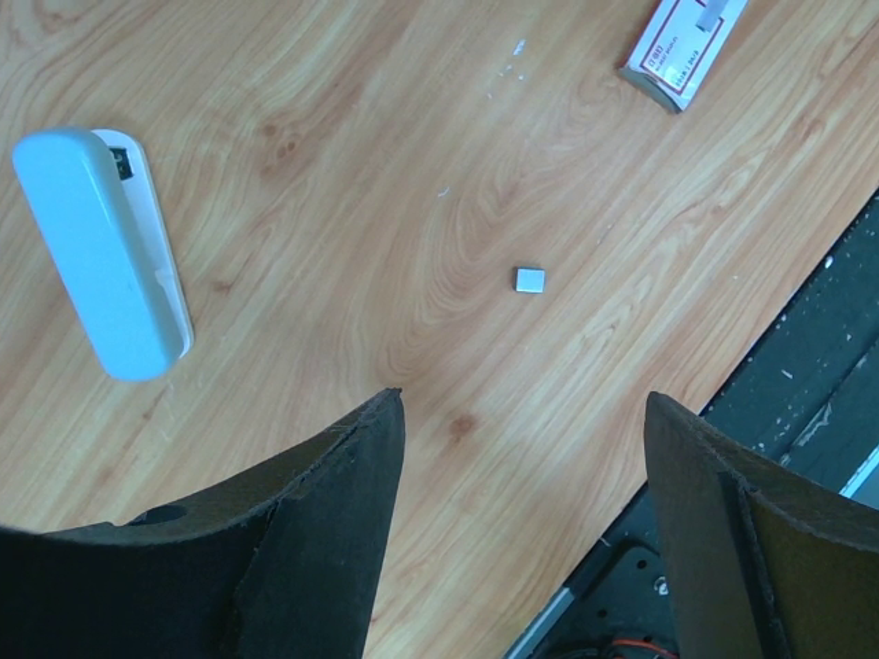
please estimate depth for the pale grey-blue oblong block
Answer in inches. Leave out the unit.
9.1
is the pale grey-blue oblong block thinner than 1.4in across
no
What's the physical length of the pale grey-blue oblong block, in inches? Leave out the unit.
4.0
